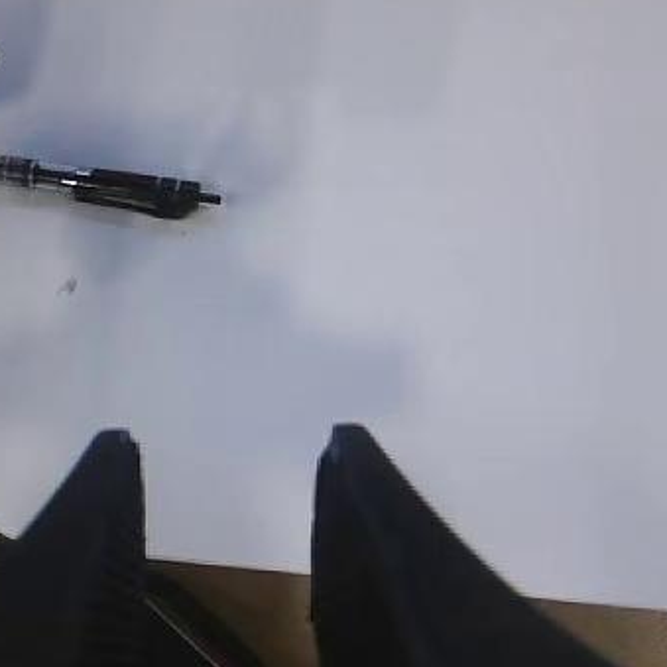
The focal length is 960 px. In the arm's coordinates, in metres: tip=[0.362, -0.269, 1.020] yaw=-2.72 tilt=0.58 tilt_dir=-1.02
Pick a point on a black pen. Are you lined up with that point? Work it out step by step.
Black pen: at (162, 197)
Spot straight below the gripper: (264, 414)
Gap right in the image ≈ -0.038 m
Gap up in the image ≈ 0.083 m
Image right, in the arm's axes = (cos(yaw), sin(yaw)) = (cos(-2.72), sin(-2.72)) = (-0.912, -0.409)
Image up, in the arm's axes = (-sin(yaw), cos(yaw)) = (0.409, -0.912)
Move = gap right · image right + gap up · image up = -0.038 · (-0.912, -0.409) + 0.083 · (0.409, -0.912) = (0.069, -0.060) m
Target = tip + move = (0.362, -0.269) + (0.069, -0.060) = (0.431, -0.329) m
Length of the move = √(0.069² + (-0.060)²) = 0.091 m
Lined up (within 0.02 m)? 0.091 ≥ 0.02, so no
